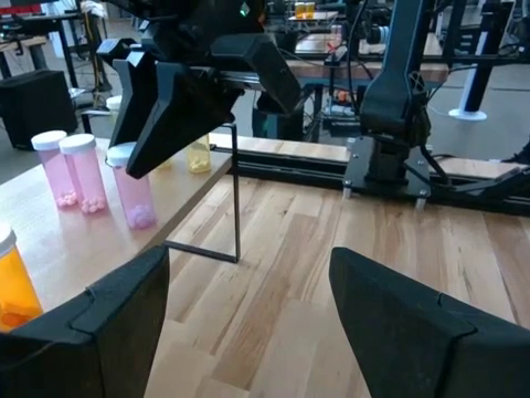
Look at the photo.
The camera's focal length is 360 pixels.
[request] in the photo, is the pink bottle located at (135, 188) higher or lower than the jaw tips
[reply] higher
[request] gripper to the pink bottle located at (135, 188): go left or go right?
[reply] left
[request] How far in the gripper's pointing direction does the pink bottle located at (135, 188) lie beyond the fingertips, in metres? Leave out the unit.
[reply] 0.149
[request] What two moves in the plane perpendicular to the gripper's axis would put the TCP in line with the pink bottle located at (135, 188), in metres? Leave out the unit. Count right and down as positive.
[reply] -0.075, 0.023
